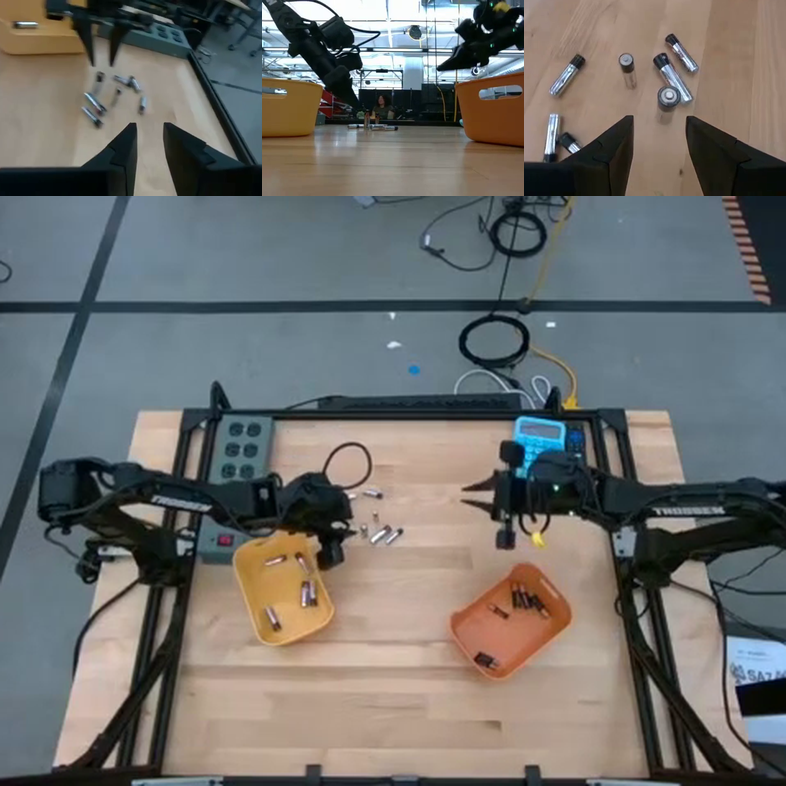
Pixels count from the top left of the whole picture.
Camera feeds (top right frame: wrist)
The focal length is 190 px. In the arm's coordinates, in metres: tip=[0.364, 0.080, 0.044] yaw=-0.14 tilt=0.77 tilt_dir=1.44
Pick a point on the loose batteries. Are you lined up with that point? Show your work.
Loose batteries: pixel (669, 95)
Going straight down, the gripper lands at: (658, 140)
Offset right in the picture ≈ 0.005 m
Offset up in the picture ≈ 0.018 m
Picture right, in the arm's axes = (cos(yaw), sin(yaw)) = (cos(-0.14), sin(-0.14)) = (0.990, -0.140)
Picture up, in the arm's axes = (-sin(yaw), cos(yaw)) = (0.140, 0.990)
Move = offset right · picture right + offset up · picture up = 0.005 · (0.990, -0.140) + 0.018 · (0.140, 0.990) = (0.007, 0.017) m
Goal = tip + move = (0.364, 0.080) + (0.007, 0.017) = (0.371, 0.097) m
Length of the move = √(0.007² + 0.017²) = 0.018 m
Lined up (within 0.02 m)? 0.018 < 0.02, so yes
